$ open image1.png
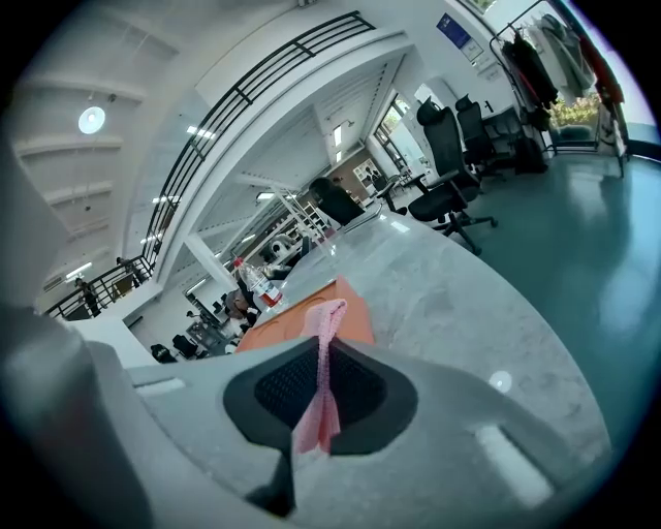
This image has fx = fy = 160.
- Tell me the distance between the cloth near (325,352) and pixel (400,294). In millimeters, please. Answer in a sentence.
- The distance from the cloth near (325,352) to pixel (400,294) is 173 millimeters.
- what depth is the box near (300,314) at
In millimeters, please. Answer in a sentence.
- The distance from the camera to the box near (300,314) comes out to 239 millimeters.
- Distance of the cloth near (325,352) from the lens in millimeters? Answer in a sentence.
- Along the camera's viewing axis, the cloth near (325,352) is 96 millimeters out.
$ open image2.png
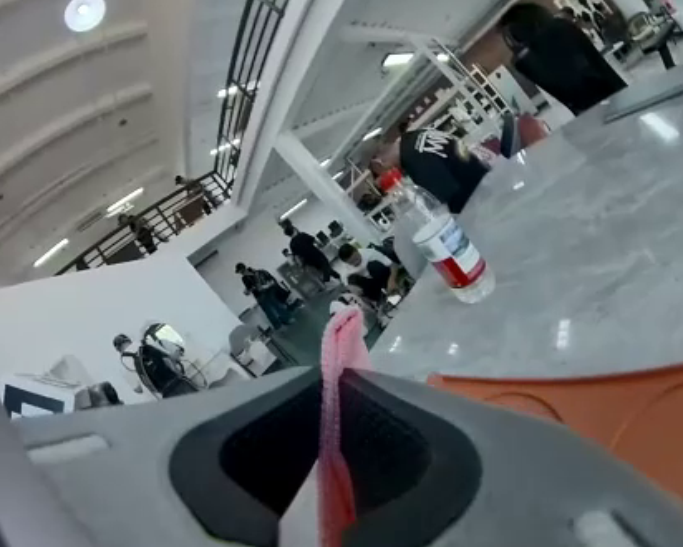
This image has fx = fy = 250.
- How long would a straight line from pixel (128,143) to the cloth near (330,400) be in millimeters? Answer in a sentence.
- The cloth near (330,400) lies at a distance from pixel (128,143) of about 6636 millimeters.
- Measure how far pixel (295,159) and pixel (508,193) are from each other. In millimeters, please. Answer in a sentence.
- The straight-line distance between pixel (295,159) and pixel (508,193) is 3020 millimeters.
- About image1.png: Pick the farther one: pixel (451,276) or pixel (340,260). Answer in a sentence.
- Of pixel (451,276) and pixel (340,260), the one sitting further away is pixel (340,260).
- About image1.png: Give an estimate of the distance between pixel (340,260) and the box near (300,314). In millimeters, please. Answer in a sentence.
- Between pixel (340,260) and the box near (300,314), the distance is 321 millimeters.
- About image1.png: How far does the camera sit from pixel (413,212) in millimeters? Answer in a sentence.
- Pixel (413,212) is at a depth of 1158 millimeters.
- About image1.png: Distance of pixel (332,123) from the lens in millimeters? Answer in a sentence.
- Pixel (332,123) is at a depth of 3042 millimeters.
